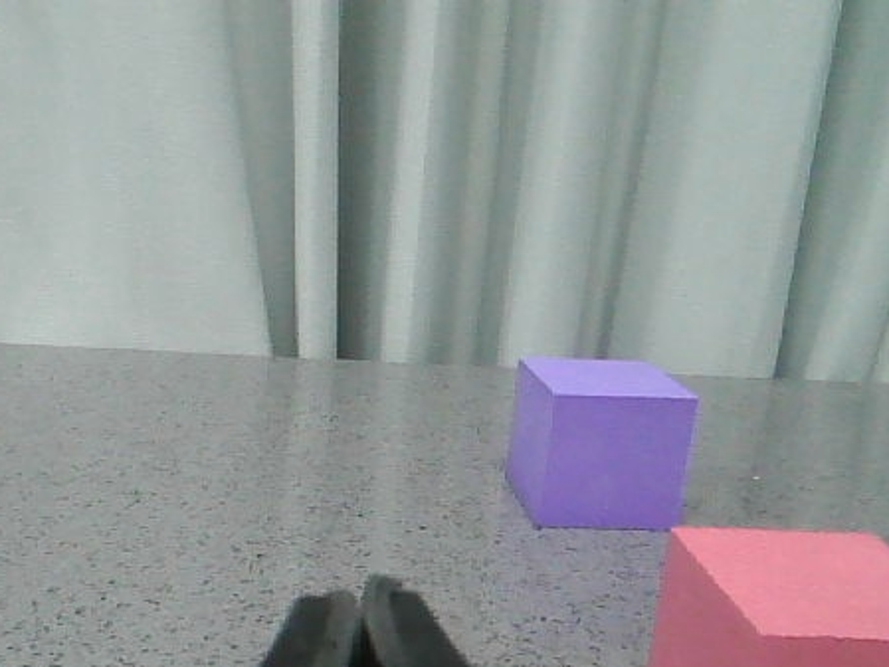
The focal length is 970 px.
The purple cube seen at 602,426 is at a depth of 40 cm.
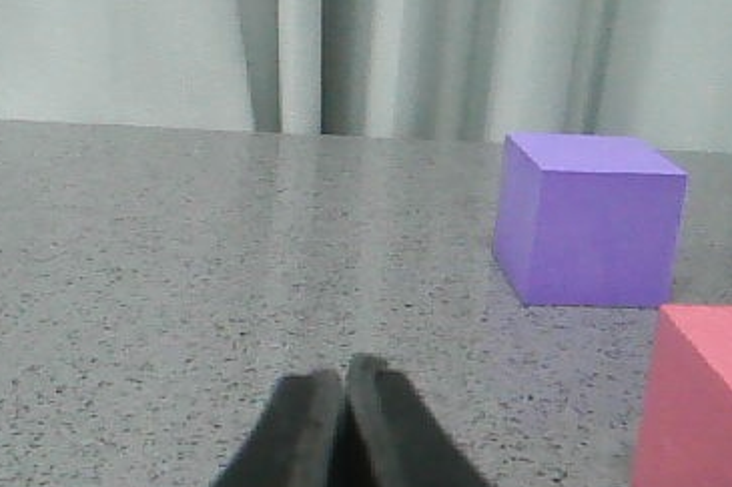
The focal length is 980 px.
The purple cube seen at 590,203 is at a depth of 40 cm.
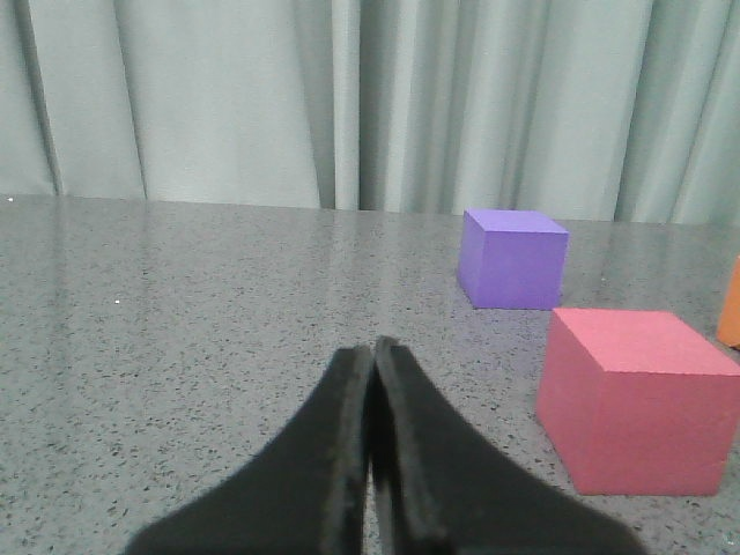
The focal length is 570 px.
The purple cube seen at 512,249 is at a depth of 40 cm.
